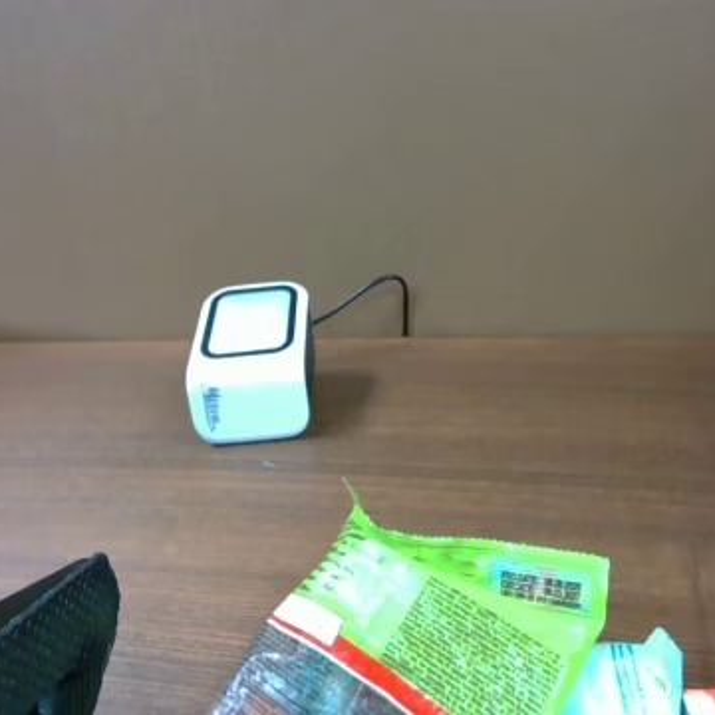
Question: For a straight-on approach to the packet seen at (435, 624), what lateral and vertical repositioning does the gripper need first in centimeters? Answer in a sentence.
Answer: I'd say 0.3 centimetres to the right and 12.5 centimetres down.

Question: how far ahead of the gripper tips is the barcode along its axis
(Unit: centimeters) Tell me briefly.
Answer: Roughly 11.8 centimetres ahead of the tips.

Question: How far forward until the jaws are level with the packet seen at (435, 624) in centimeters? Answer in a sentence.
Answer: It's 11.0 centimetres.

